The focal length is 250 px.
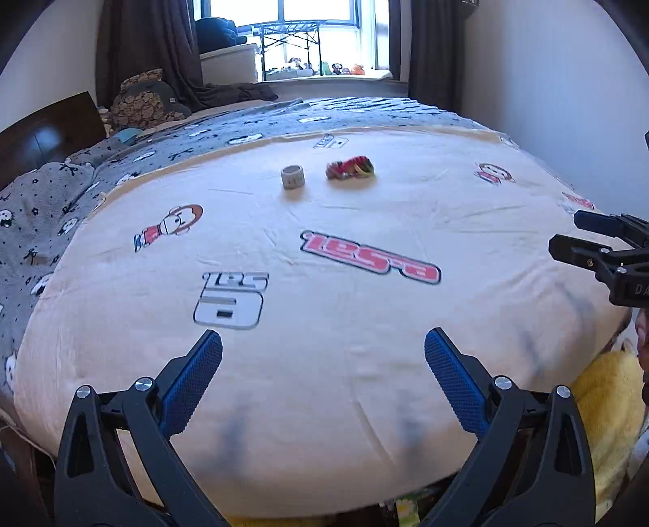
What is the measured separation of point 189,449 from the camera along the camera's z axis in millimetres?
118

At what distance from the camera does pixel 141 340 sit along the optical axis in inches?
6.85

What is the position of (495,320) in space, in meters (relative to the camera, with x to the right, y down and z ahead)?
(0.147, 0.051, 0.174)

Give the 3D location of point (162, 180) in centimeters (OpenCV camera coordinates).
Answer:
(-35.8, -17.8, 44.6)

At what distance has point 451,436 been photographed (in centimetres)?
12.5

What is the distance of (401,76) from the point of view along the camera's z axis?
54.57 inches

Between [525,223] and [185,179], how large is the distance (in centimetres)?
60.9

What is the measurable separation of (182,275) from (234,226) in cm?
9.3

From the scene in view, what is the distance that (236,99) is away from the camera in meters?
1.227

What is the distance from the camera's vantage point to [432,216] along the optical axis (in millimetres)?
288

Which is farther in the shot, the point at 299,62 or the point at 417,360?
the point at 299,62

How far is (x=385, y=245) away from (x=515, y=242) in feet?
0.582

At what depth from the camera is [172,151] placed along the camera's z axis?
59.5 cm

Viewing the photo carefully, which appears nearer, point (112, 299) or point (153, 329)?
point (153, 329)

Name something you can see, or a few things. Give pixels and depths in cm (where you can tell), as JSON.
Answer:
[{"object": "grey patterned blanket", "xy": [61, 195]}, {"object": "small white tape roll", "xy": [292, 176], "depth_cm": 34.3}, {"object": "yellow fleece", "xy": [600, 410]}, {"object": "cream cartoon-print bed cover", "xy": [325, 284], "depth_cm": 21.6}]

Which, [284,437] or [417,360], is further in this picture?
[417,360]

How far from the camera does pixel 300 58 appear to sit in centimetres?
170.1

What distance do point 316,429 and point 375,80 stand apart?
1890mm
